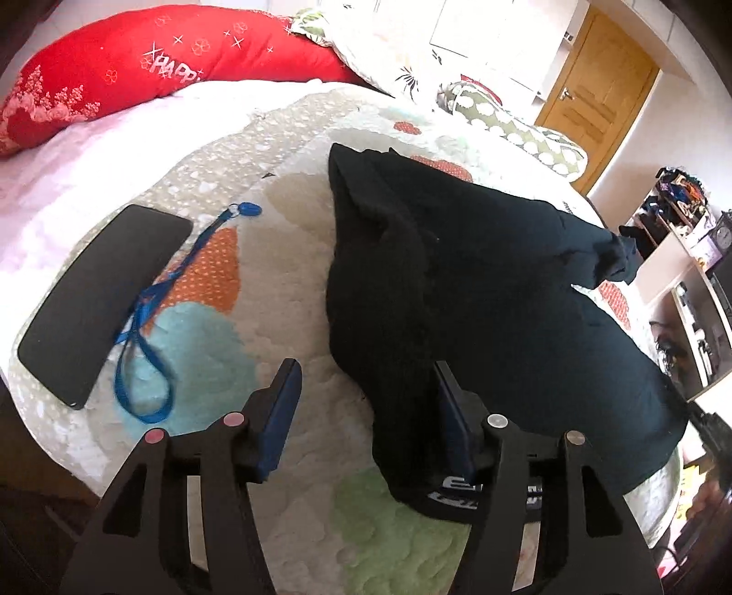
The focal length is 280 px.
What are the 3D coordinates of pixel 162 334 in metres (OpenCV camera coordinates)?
(-0.115, 0.020, 0.131)

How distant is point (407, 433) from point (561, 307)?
209mm

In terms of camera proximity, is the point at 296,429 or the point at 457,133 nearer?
the point at 296,429

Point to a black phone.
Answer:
[95, 292]

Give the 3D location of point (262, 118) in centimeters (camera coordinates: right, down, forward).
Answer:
(-14.4, -25.9, 32.5)

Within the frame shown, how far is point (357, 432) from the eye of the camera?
133 mm

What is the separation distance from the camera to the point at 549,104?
5.840 feet

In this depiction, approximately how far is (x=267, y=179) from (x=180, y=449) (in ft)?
0.804

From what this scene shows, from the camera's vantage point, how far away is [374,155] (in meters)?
0.261

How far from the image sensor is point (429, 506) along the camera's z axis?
109 mm

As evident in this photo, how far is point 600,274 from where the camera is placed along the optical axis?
266mm

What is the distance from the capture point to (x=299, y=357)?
0.489 ft

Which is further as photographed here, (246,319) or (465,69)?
(465,69)

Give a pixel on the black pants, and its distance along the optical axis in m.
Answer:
(494,284), 0.214 m

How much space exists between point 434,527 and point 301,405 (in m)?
0.099

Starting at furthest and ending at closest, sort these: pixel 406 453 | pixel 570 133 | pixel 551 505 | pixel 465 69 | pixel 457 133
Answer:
pixel 570 133 > pixel 465 69 > pixel 457 133 > pixel 406 453 > pixel 551 505

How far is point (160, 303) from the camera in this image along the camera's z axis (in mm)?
141

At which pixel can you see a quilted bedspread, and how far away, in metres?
(283, 219), 0.213 metres

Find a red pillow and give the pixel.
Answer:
(151, 63)

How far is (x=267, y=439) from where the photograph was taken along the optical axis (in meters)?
0.071

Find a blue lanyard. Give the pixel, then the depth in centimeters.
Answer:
(145, 311), 13.4 centimeters

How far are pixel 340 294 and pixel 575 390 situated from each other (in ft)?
0.656
